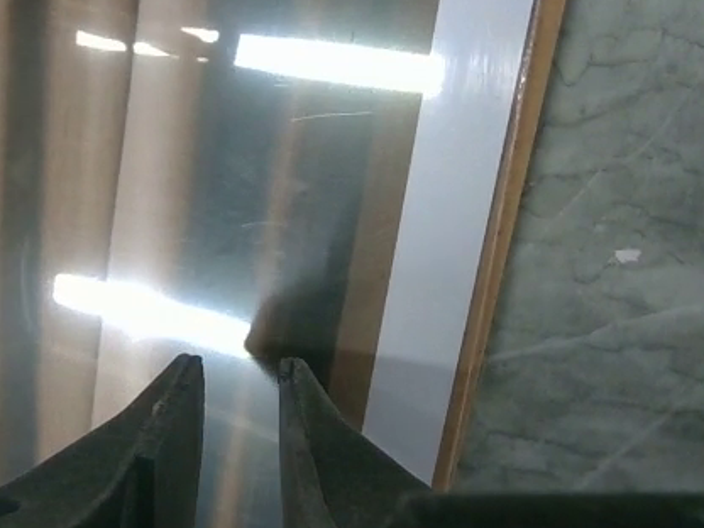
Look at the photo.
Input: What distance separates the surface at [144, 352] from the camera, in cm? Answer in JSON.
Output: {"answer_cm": 17.2}
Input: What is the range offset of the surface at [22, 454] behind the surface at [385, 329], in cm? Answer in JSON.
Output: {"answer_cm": 3.0}
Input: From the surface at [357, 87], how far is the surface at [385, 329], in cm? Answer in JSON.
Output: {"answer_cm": 5.0}
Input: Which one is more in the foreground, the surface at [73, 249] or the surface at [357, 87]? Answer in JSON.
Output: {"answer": "surface at [357, 87]"}
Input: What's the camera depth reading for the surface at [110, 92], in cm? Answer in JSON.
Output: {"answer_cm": 16.2}
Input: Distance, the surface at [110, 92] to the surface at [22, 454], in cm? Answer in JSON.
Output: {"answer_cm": 10.0}
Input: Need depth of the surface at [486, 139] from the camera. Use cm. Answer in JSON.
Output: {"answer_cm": 14.5}
